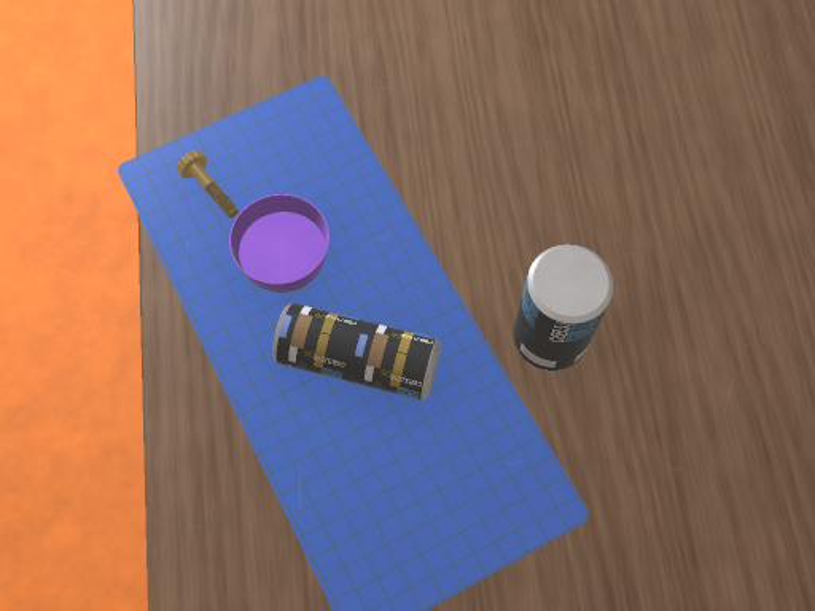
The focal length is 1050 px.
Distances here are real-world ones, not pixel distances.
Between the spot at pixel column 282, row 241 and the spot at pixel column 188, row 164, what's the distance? 11.1 cm.
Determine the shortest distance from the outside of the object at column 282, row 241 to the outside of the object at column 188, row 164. 1.1 cm.
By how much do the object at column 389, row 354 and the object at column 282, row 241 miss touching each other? 2.0 cm.
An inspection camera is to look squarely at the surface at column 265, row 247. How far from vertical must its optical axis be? 0°.
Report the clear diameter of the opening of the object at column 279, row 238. 8.5 cm.
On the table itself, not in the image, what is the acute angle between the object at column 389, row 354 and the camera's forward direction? 76°.
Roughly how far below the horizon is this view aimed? 68°.
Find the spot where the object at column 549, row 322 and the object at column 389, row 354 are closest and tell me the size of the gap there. 6.6 cm.
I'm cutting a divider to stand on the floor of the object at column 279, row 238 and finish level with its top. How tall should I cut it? 2.5 cm.
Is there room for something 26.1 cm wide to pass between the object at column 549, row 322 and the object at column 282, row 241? Nope.
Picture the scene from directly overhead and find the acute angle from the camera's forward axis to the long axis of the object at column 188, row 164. 40°.
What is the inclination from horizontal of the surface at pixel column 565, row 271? 0°.
